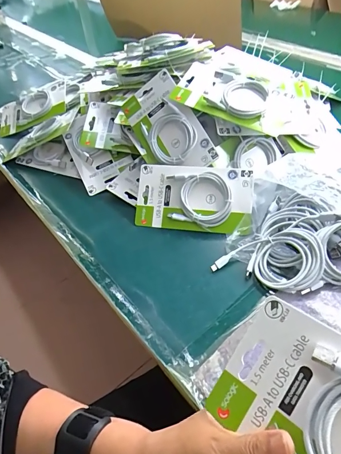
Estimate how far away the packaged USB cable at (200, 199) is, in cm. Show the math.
Edges: (137, 194), (252, 205)
Real size ≈ 17.9 cm
Size in the image = √((252 − 137)² + (205 − 194)²) = 116 px
Focal length ≈ 330 px
Depth = focal length × real size / size in the image = 330 × 17.9 / 116 = 50.9 cm
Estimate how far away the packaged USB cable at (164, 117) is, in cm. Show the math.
Edges: (153, 76), (209, 165)
Real size ≈ 17.3 cm
Size in the image = √((209 − 153)² + (165 − 76)²) = 105 px
Depth = focal length × real size / size in the image = 330 × 17.3 / 105 = 54.4 cm
